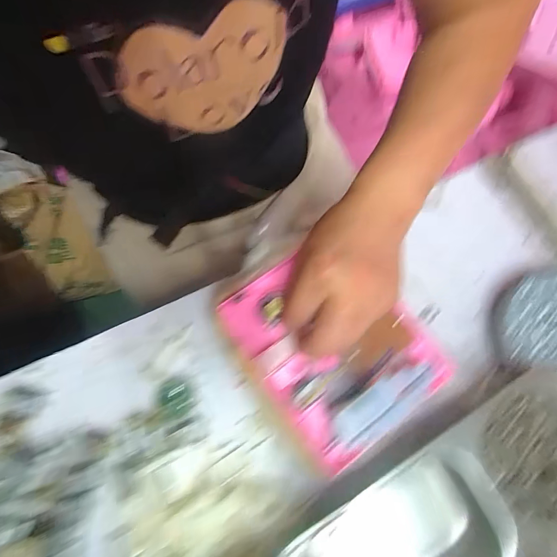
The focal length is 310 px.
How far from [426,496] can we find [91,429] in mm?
302

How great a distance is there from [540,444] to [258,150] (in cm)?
38.9

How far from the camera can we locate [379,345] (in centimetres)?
27.3

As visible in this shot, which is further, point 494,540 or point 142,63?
point 494,540

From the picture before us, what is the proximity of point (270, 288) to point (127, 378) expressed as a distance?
0.152 metres

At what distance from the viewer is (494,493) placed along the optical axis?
0.251 m

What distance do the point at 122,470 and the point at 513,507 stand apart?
31.9cm

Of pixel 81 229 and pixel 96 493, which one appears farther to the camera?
pixel 81 229

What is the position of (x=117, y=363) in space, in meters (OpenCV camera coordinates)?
(-0.145, 0.077, 0.284)

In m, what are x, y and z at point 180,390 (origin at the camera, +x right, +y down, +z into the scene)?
(-0.088, 0.101, 0.283)

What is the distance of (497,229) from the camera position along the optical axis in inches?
13.66

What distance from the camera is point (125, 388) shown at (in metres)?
0.281

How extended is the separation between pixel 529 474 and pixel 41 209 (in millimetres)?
998

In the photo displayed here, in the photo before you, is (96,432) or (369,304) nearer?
(369,304)

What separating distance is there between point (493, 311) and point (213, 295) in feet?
0.930

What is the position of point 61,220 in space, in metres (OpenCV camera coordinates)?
(-0.566, -0.151, 0.819)

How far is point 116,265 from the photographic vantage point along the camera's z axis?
1.385ft

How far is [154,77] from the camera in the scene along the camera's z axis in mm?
184

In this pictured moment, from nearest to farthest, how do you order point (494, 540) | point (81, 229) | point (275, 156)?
point (494, 540)
point (275, 156)
point (81, 229)

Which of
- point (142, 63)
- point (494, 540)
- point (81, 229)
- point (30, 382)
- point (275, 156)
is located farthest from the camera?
point (81, 229)

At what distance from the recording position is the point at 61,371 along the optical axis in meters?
0.281

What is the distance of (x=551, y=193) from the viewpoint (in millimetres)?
354

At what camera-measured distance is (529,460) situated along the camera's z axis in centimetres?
25.5
